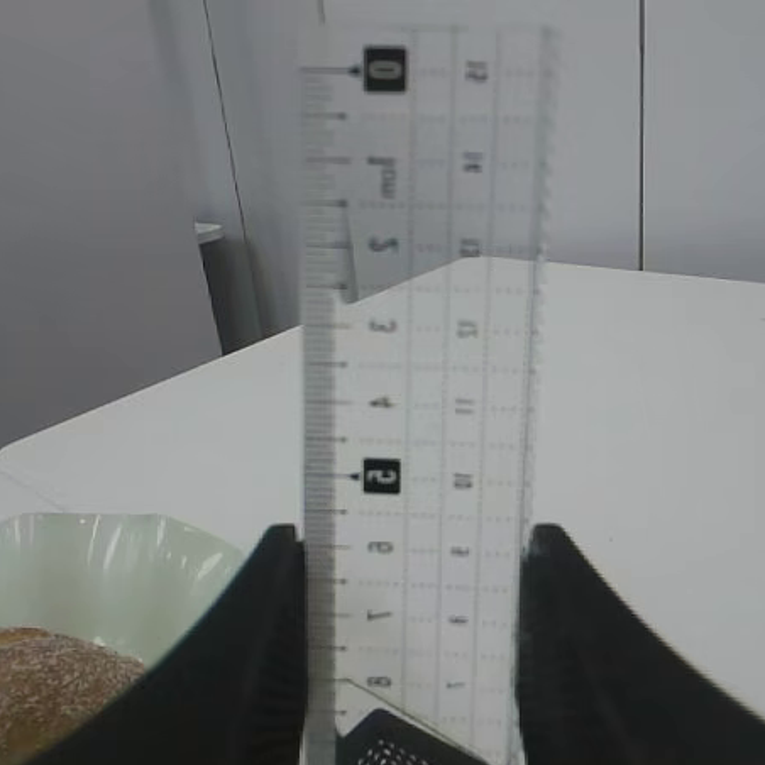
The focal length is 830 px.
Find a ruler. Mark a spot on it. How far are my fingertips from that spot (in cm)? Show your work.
Where the fingertips would meet: at (409, 547), depth: about 12.1 cm
Ruler: at (423, 119), depth: about 10.0 cm
Forward = object depth - fingertip depth = 10.0 - 12.1 = -2.1 cm
Right of the fingertips: about 0.2 cm
Down from the fingertips: about -5.6 cm
Distance = sqrt(forward^2 + right^2 + down^2) = sqrt((-2.1)^2 + 0.2^2 + (-5.6)^2) = 6.0 cm
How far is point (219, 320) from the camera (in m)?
1.698
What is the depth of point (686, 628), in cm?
36.8
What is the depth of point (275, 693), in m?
0.084
